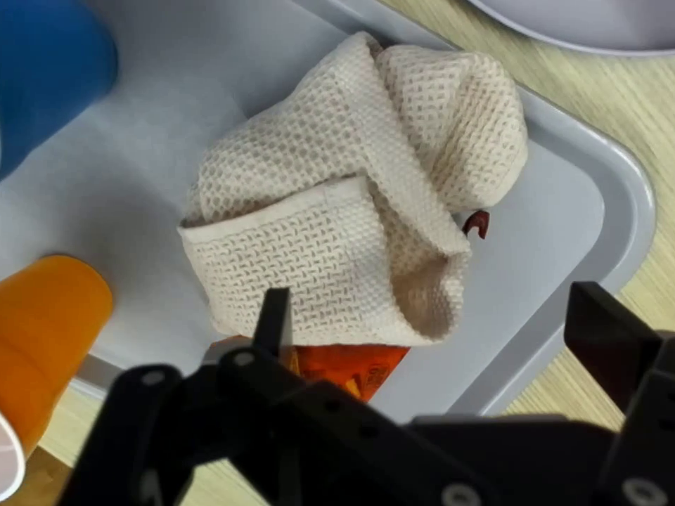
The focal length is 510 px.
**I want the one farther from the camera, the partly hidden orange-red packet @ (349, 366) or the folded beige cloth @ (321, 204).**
partly hidden orange-red packet

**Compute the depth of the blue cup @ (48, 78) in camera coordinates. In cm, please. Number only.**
19.3

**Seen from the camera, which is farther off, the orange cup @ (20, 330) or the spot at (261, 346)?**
orange cup @ (20, 330)

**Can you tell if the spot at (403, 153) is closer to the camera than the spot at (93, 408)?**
yes

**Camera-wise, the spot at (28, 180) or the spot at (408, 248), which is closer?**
spot at (408, 248)

